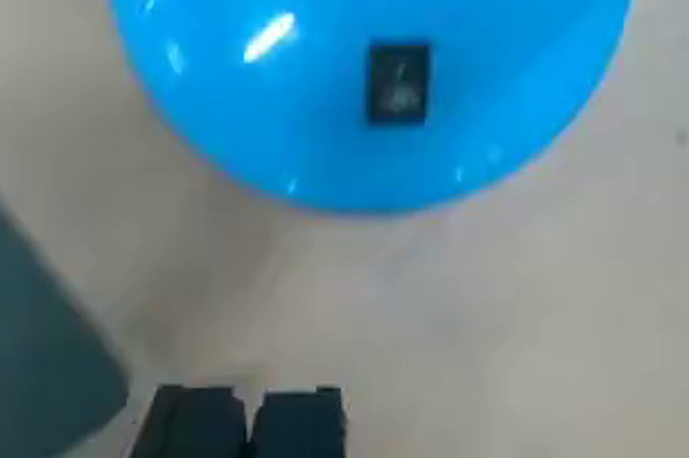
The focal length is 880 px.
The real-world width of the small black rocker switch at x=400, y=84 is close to 1.4cm.
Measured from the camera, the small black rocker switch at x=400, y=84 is 19.5cm away.
